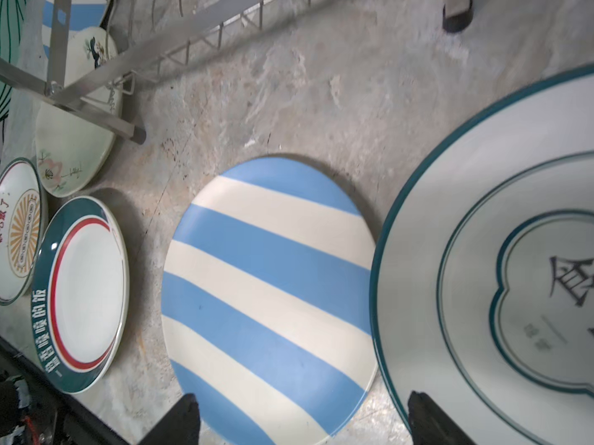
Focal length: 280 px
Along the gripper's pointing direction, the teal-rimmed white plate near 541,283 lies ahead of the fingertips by 0.06 m.
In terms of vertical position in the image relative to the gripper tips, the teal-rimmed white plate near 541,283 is further up.
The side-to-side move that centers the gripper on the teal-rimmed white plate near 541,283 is 0.12 m to the right.
